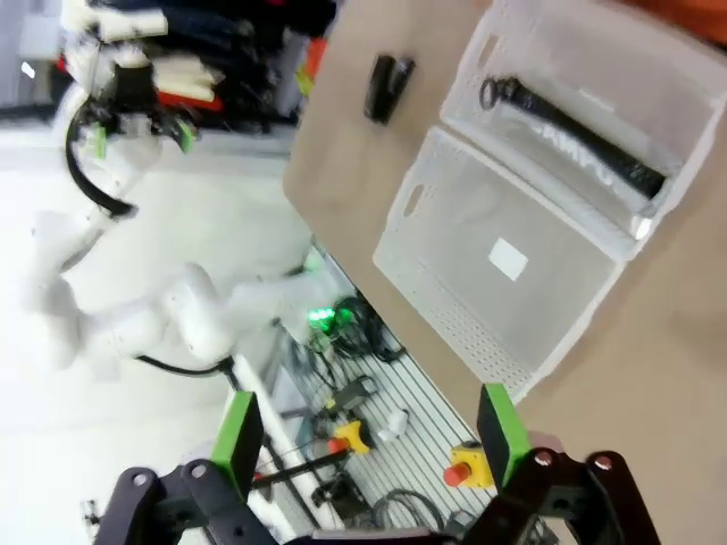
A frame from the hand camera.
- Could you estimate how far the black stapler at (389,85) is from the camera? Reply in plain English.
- The distance between the lens and the black stapler at (389,85) is 0.612 metres.
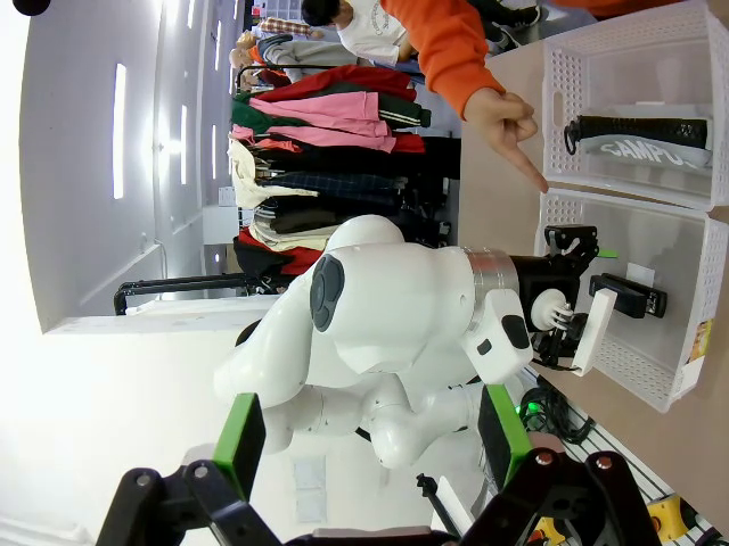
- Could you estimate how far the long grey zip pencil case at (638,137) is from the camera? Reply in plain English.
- The distance between the lens and the long grey zip pencil case at (638,137) is 0.339 metres.
